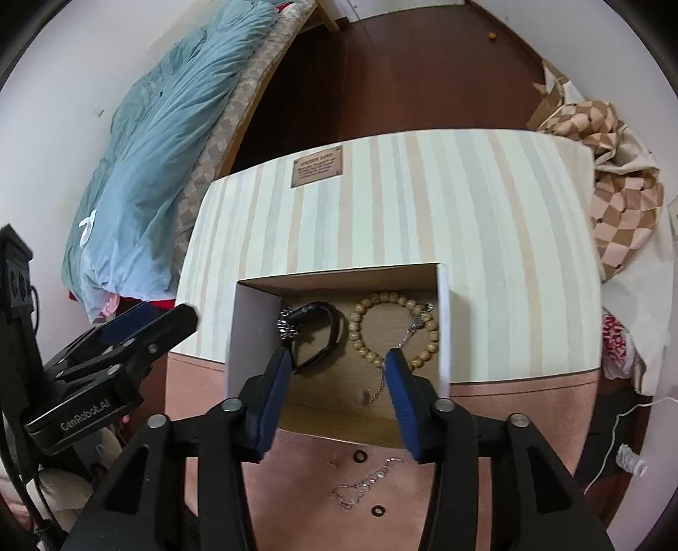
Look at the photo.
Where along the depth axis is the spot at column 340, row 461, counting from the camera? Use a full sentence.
The spot at column 340, row 461 is at a depth of 9 inches.
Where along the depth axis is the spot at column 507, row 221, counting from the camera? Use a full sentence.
The spot at column 507, row 221 is at a depth of 8 inches.
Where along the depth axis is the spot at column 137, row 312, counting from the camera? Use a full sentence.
The spot at column 137, row 312 is at a depth of 7 inches.
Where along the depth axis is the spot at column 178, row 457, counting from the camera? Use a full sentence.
The spot at column 178, row 457 is at a depth of 2 inches.
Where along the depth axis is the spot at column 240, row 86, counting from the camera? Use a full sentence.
The spot at column 240, row 86 is at a depth of 21 inches.
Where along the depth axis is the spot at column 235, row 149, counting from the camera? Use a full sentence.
The spot at column 235, row 149 is at a depth of 23 inches.
